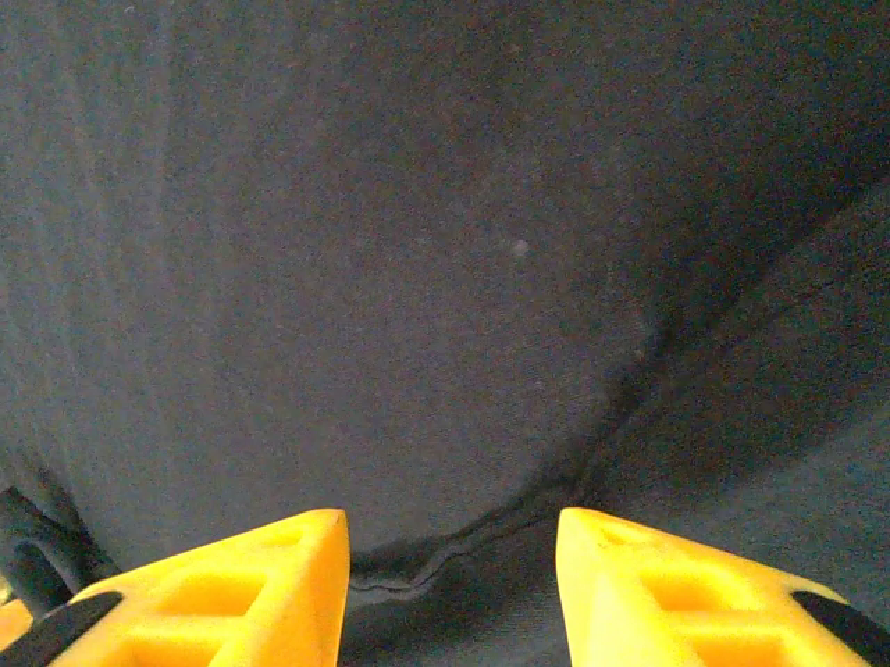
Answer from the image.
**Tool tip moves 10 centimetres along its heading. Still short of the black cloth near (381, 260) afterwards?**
No.

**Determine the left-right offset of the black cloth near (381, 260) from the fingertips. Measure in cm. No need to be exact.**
2 centimetres to the left.

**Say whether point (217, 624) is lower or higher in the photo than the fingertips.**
Lower.

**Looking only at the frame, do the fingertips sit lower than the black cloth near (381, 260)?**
Yes.

